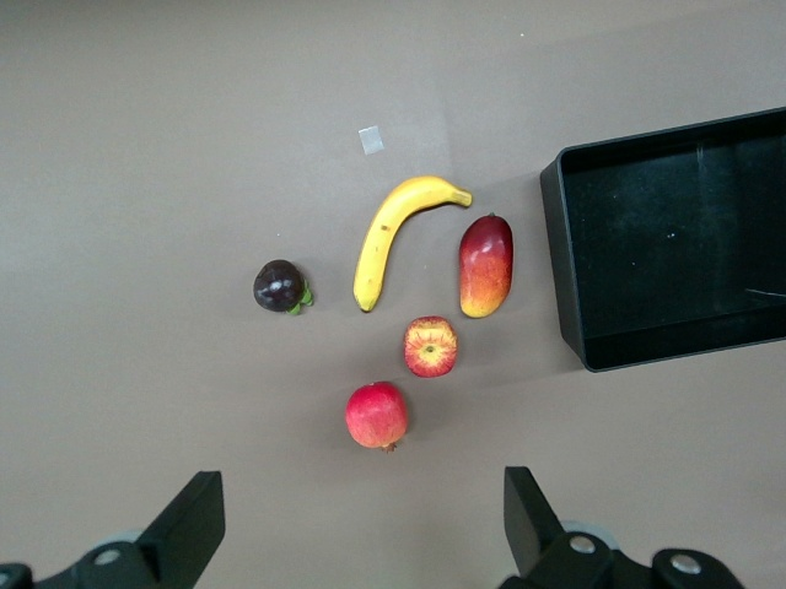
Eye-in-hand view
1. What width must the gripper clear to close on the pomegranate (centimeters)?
7.5 cm
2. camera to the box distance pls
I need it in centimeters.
58.8 cm
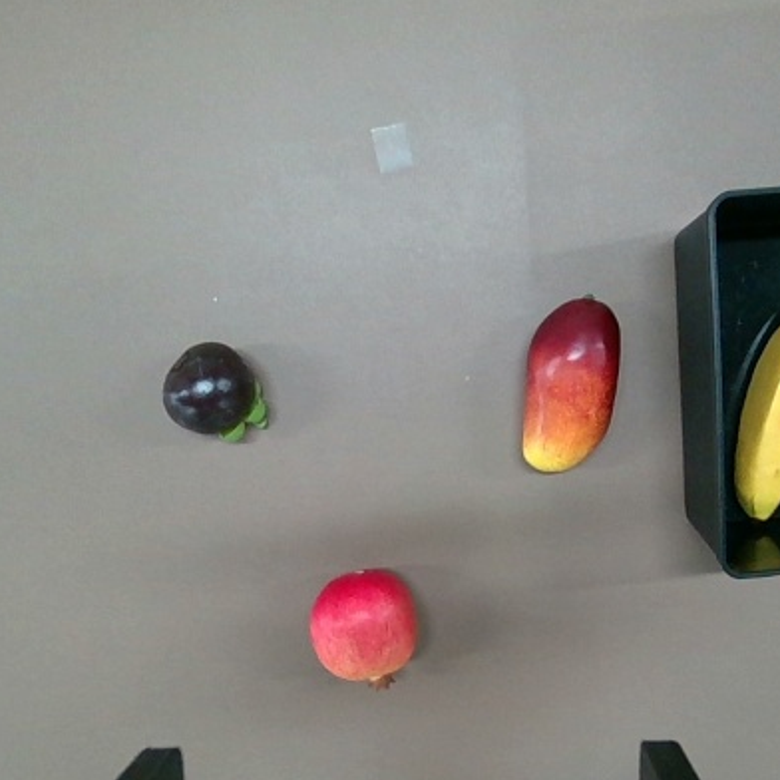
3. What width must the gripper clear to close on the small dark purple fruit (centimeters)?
6.2 cm
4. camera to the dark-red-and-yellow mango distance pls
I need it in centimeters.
51.3 cm
